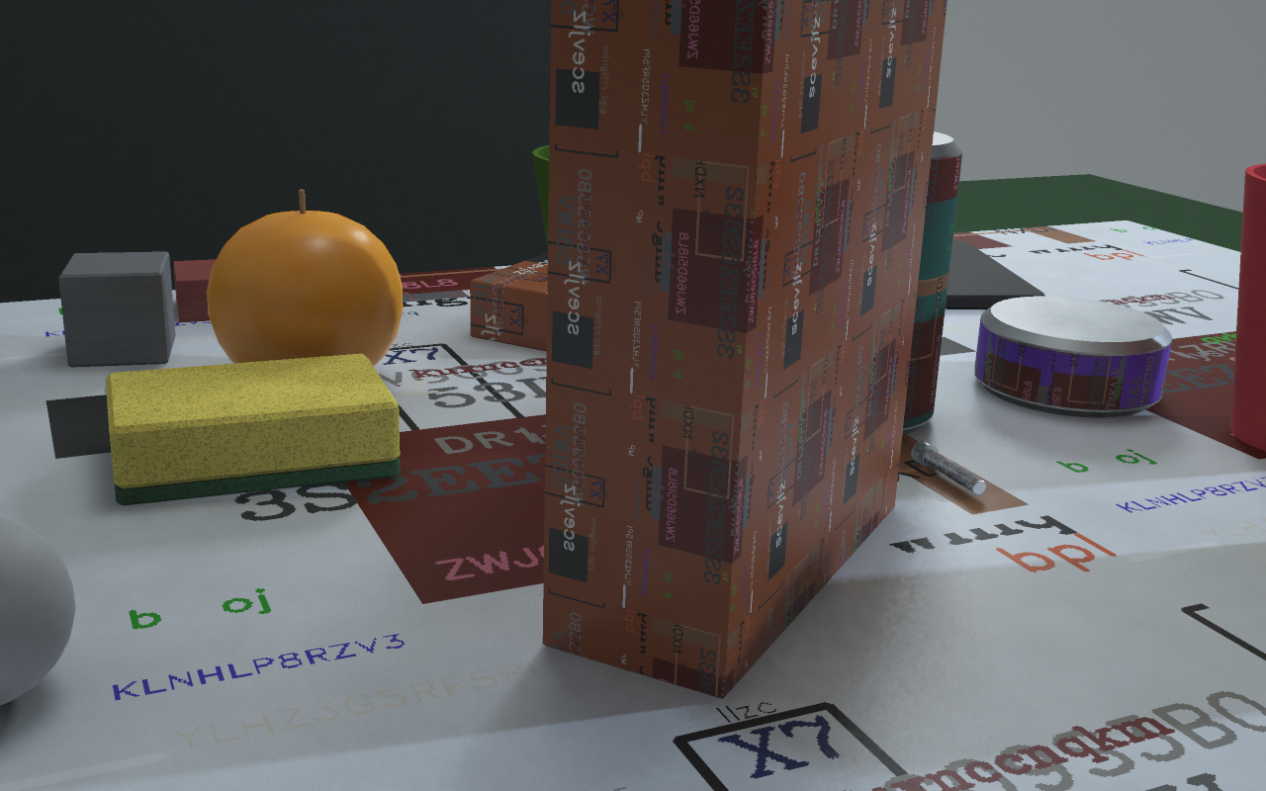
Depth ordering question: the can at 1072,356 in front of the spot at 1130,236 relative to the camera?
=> Yes.
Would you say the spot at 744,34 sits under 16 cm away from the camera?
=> No.
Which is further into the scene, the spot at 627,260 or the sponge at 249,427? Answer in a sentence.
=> Of the pair the spot at 627,260 and the sponge at 249,427, the one farther out is the sponge at 249,427.
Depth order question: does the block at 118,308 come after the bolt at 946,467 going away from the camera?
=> Yes.
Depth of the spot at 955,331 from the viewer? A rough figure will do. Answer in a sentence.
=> The picture puts the spot at 955,331 at a depth of 74 cm.
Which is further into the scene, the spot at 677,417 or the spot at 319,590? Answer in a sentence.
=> Checking the spot at 677,417 against the spot at 319,590, the farther from the camera turns out to be the spot at 319,590.
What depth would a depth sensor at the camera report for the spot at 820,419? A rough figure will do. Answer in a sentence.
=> The camera is separated from the spot at 820,419 by 41 cm.
